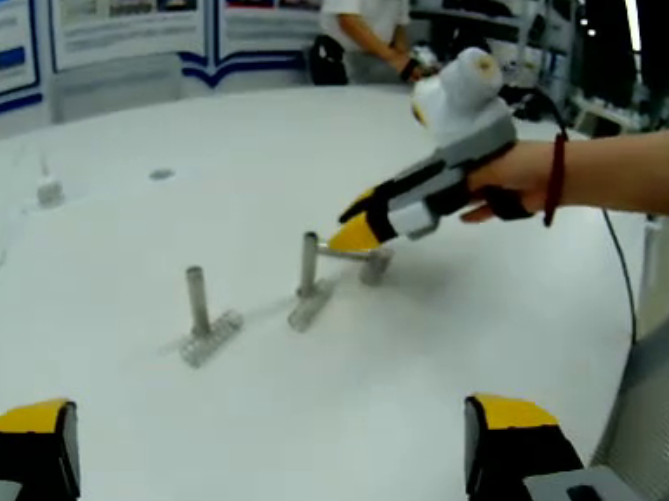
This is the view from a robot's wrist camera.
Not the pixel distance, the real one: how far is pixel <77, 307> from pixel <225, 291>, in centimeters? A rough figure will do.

Approx. 13 cm

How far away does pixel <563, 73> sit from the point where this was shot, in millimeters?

Approx. 2799 mm

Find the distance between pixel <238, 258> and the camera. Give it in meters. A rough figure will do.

Approx. 0.35 m

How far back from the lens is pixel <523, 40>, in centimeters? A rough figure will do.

Approx. 171 cm

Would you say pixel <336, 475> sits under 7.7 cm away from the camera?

Nope

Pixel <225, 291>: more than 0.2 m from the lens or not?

Yep

